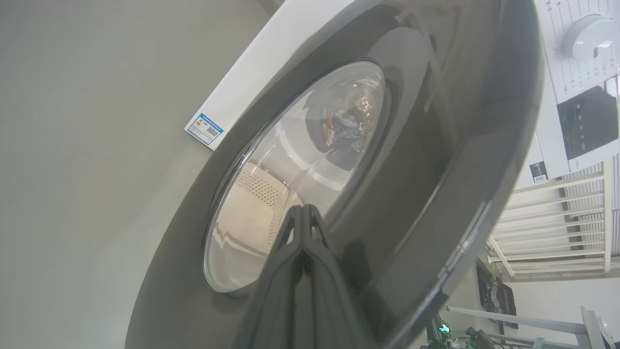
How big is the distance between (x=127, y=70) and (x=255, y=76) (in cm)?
40.0

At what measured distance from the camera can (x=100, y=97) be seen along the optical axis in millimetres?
527

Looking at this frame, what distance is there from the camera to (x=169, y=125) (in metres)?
0.618

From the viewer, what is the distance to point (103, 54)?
553 mm

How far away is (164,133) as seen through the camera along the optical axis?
605mm

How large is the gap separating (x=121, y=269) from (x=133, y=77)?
1.515ft

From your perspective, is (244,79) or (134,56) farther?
(134,56)

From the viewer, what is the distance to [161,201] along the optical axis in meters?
0.552

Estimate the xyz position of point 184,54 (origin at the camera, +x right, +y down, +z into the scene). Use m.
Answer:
(-0.379, -0.342, 0.698)

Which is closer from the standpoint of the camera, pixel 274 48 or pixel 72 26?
pixel 274 48

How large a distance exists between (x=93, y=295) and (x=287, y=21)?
0.598m

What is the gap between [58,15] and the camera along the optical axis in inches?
19.88

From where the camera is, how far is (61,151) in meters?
0.450

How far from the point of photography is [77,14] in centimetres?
53.2

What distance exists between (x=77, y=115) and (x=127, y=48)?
0.231 metres

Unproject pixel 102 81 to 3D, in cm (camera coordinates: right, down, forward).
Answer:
(-49.2, -20.5, 53.7)

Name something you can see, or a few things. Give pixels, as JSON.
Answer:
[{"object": "blue label sticker", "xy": [204, 129]}]
